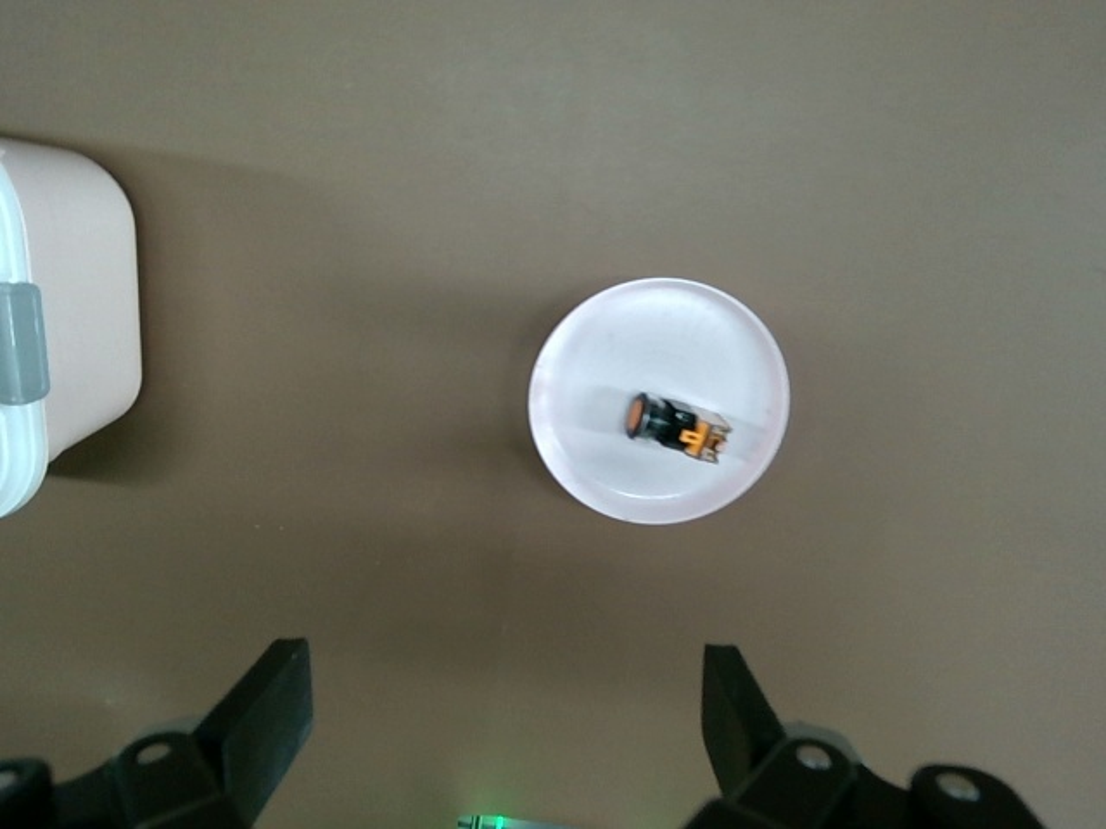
[INFO] the small pink plate camera depth (centimetres): 47.8
[INFO] the orange switch camera depth (centimetres): 46.4
[INFO] the white box camera depth (centimetres): 38.4
[INFO] the orange switch real width (centimetres): 3.1
[INFO] the orange switch span (centimetres): 7.2
